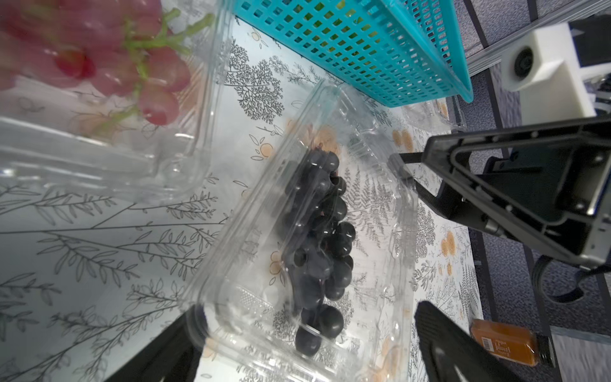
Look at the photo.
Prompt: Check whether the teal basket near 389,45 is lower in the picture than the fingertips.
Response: No.

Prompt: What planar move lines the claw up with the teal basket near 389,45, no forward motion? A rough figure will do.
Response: Right by 77 millimeters; up by 110 millimeters.

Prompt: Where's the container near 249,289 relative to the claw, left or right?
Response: Left.

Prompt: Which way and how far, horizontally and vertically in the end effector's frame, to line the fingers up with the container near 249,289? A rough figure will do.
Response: Left by 43 millimeters; down by 42 millimeters.

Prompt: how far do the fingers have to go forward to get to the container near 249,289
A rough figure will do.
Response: 45 millimeters.

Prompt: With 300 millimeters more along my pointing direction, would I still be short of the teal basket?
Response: No.

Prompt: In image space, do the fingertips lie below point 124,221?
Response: Yes.

